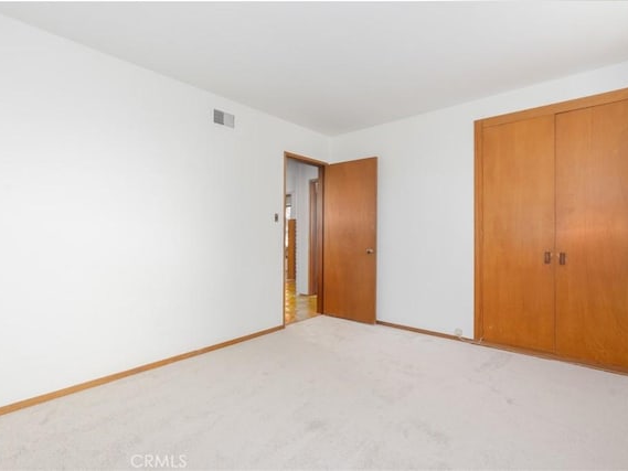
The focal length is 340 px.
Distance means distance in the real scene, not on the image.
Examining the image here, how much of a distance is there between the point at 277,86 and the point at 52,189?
6.74 ft

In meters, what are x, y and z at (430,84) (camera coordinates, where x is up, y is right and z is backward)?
(1.42, 1.10, -3.22)

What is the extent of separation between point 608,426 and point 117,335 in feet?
11.2

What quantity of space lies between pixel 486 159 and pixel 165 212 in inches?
127

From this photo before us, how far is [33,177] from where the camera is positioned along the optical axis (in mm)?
2235

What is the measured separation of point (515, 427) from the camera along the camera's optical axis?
2.04 m

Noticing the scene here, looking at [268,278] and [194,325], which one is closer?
[194,325]

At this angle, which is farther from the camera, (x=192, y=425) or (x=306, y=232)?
(x=306, y=232)

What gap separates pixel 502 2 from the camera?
2.11 m

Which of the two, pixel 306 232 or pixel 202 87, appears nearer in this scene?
pixel 202 87

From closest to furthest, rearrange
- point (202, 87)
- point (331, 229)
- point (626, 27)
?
point (626, 27) < point (202, 87) < point (331, 229)

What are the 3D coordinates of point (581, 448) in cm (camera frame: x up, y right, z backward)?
(-114, 143, -186)

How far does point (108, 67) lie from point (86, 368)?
2324 mm

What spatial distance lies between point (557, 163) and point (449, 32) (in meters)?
1.70

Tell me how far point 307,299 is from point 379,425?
3890mm

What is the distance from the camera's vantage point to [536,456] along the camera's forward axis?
179 centimetres

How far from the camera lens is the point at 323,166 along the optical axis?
4870 mm

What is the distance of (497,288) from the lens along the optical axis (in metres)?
3.51

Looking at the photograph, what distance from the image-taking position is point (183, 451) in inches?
69.5

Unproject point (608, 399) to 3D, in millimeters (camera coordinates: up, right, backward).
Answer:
(-1141, 2042, -2414)

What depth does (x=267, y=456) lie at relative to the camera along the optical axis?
5.73 feet

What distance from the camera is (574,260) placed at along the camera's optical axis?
3099 mm

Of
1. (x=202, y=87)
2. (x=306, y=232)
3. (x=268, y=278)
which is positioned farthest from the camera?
(x=306, y=232)
